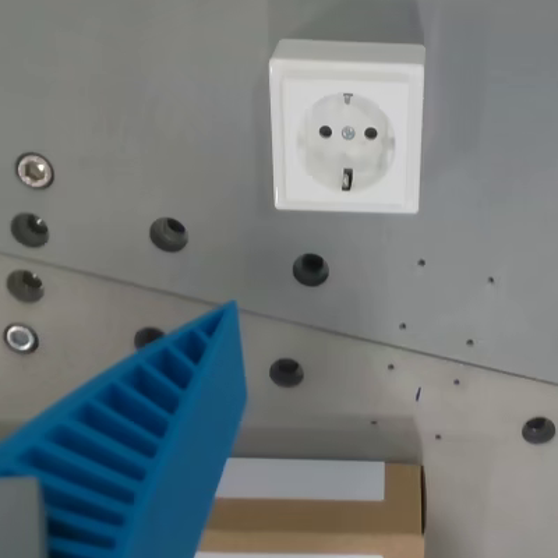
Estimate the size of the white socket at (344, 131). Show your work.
Real size ≈ 7.1 cm
Edges: (342, 211), (347, 42)
Size in the image = √((347 − 342)² + (211 − 42)²) = 169 px
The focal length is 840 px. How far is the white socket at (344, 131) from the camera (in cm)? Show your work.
Depth = focal length × real size / size in the image = 840 × 7.1 / 169 = 35.3 cm
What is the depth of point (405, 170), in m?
0.347
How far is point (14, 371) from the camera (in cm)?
44.6
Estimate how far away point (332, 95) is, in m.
0.334
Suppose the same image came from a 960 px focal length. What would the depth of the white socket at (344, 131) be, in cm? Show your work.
Depth = focal length × real size / size in the image = 960 × 7.1 / 169 = 40.3 cm
